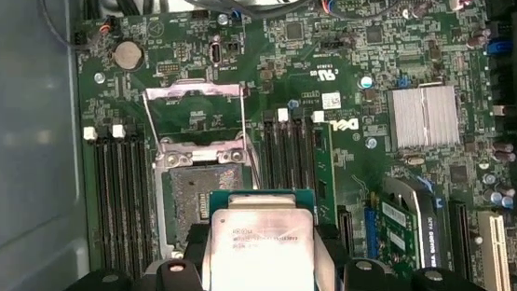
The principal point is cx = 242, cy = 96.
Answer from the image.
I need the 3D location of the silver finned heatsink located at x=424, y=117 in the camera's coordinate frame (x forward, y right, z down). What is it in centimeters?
(25.7, 12.7, 1.5)
